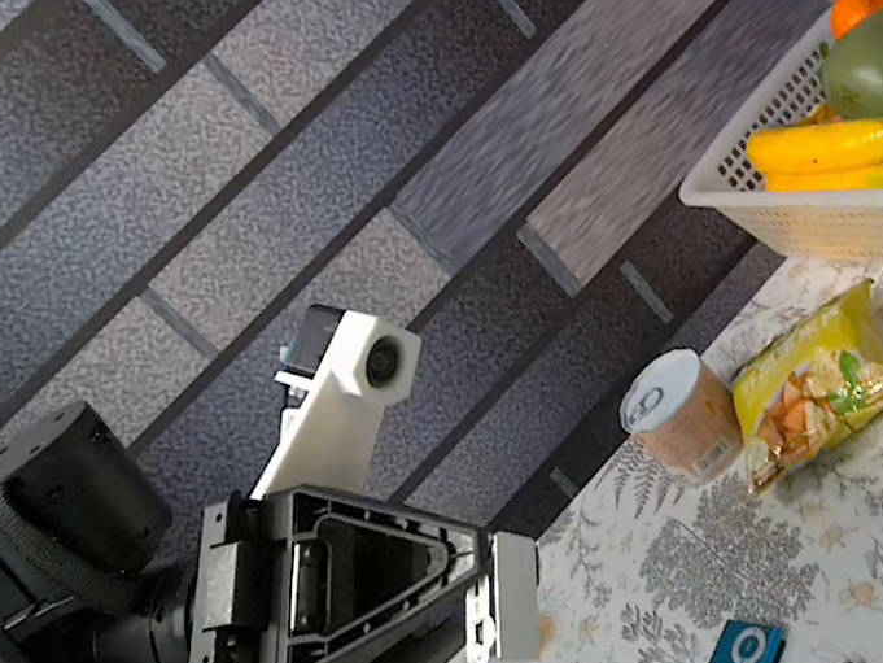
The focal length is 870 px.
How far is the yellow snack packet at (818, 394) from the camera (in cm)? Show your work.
Real size ≈ 8.2 cm
Opposite edges: (779, 338), (848, 437)
Size in pixels = sqrt((848 - 779)^2 + (437 - 338)^2) = 121 px
Distance from the camera = focal length * real size / size in pixels = 870 * 8.2 / 121 = 59.0 cm
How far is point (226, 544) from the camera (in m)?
0.320
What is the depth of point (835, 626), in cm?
48.8
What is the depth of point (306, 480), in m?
0.368
